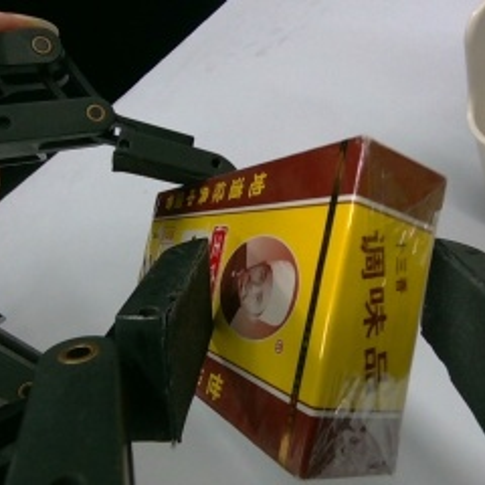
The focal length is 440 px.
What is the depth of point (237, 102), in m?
0.37
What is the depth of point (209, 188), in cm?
12.7
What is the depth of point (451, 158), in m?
0.26
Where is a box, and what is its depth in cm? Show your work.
Pixel: (316, 219)
Edge pixels: (254, 442), (307, 152)
Size in the image = sqrt((307 - 254)^2 + (442 - 152)^2) = 295 px
Actual size ≈ 5.8 cm
Distance from the camera = focal length * actual size / size in the image = 440 * 5.8 / 295 = 8.7 cm
